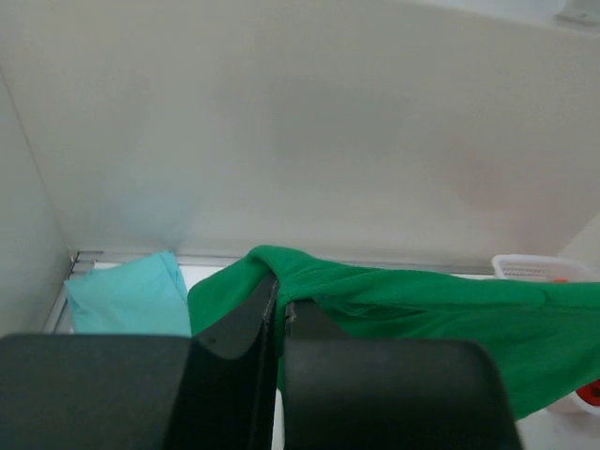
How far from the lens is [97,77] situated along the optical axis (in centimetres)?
52.0

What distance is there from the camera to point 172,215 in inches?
28.36

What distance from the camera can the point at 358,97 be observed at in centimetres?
58.9

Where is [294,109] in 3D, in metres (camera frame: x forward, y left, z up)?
(0.590, 0.008, 0.191)

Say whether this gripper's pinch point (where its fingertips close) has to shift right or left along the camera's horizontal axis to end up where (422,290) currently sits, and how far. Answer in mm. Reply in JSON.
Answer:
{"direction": "right", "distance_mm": 52}

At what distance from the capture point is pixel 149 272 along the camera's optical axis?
2.361ft

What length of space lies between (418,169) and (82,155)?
23.55 inches

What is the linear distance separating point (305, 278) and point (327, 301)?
10 millimetres

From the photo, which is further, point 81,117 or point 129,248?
point 129,248

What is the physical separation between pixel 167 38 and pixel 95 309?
1.492 feet

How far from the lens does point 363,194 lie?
0.737 m

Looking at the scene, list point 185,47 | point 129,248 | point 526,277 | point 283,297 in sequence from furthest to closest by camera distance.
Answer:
1. point 526,277
2. point 129,248
3. point 185,47
4. point 283,297

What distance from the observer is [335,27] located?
0.511 metres

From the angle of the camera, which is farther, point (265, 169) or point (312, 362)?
point (265, 169)

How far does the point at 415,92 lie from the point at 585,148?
0.401 metres

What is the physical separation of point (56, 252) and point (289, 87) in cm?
53.7

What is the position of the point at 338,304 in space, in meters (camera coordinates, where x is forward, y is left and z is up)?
(0.125, -0.013, -0.026)

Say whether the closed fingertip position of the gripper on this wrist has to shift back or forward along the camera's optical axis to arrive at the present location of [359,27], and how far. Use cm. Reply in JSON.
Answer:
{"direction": "forward", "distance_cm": 36.4}

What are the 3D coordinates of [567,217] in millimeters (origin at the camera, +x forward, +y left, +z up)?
(867, -637, 25)

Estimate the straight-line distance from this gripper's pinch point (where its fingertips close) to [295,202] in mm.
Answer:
586

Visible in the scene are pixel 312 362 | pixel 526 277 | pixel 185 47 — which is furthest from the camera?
pixel 526 277

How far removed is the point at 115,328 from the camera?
0.620m

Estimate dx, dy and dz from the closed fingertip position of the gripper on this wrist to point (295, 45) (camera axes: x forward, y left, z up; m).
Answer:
(0.372, 0.000, 0.277)

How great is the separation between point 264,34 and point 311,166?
0.783 ft

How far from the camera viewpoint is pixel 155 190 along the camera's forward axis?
67.5cm

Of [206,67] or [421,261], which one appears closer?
[206,67]

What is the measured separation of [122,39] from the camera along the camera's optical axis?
1.609 feet
